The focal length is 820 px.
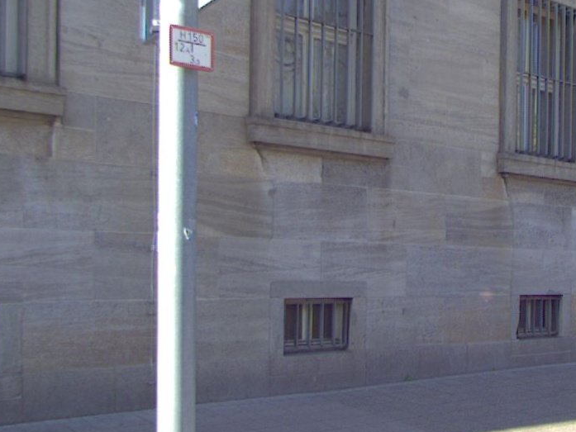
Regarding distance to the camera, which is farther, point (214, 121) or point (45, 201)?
point (214, 121)

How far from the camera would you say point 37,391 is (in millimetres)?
6759

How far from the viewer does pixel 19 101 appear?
6703mm

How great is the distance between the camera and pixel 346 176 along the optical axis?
27.6 feet

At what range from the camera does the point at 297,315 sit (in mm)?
8099

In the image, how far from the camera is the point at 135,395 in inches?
279

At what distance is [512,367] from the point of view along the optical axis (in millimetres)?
9394

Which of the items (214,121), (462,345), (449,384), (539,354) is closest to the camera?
(214,121)

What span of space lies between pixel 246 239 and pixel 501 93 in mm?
3816

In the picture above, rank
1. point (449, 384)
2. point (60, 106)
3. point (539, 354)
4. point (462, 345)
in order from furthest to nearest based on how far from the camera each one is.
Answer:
point (539, 354)
point (462, 345)
point (449, 384)
point (60, 106)

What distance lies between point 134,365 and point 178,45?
3504mm

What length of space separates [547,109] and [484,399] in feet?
13.3

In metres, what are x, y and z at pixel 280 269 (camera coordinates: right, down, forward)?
(-0.05, 0.50, 7.96)

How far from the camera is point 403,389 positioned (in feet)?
26.8

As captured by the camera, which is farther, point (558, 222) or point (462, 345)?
point (558, 222)

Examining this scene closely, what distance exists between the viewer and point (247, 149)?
7837 mm

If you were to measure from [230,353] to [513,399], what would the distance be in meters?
2.71

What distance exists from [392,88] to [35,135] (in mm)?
3680

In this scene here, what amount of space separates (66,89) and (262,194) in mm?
1943

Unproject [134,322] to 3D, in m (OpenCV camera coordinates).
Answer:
(-1.27, 0.88, 7.20)

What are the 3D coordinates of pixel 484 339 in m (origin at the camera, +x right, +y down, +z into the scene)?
(2.32, 1.39, 9.35)

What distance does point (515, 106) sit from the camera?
9.66 meters

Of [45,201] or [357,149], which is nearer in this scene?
[45,201]
